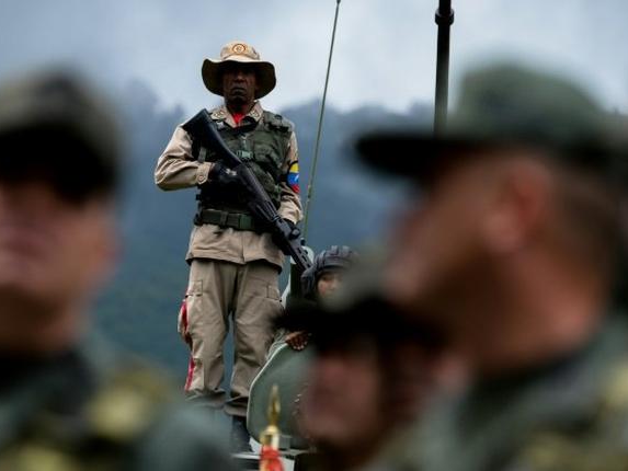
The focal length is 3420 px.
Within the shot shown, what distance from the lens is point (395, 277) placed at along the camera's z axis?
5.33m

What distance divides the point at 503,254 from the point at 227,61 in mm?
17519

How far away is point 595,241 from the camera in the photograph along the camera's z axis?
5.12 metres

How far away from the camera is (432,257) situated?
5.17 metres

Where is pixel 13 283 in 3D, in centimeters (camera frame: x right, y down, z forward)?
(-45, 7, 517)

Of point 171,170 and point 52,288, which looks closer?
point 52,288

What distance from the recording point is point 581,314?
16.6 ft

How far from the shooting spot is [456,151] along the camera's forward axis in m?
5.26

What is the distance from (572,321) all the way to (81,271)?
2.56 ft

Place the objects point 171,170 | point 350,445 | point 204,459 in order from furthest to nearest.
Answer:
point 171,170 > point 350,445 > point 204,459

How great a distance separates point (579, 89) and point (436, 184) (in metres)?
0.26

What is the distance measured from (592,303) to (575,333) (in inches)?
2.4

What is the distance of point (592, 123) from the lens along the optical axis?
5.17 meters

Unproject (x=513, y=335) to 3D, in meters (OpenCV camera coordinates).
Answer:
(0.30, 0.15, 5.07)

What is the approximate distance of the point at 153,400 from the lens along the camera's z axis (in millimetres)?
5193

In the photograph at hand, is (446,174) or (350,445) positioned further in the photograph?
(350,445)

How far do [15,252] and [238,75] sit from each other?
17.1 metres

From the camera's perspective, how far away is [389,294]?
578 cm

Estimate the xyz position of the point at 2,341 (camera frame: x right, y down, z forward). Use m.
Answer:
(-0.48, 0.16, 5.26)

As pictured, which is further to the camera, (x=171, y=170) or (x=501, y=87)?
(x=171, y=170)

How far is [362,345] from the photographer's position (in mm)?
7732

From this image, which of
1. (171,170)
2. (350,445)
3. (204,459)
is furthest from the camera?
(171,170)

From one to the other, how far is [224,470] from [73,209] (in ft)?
1.56
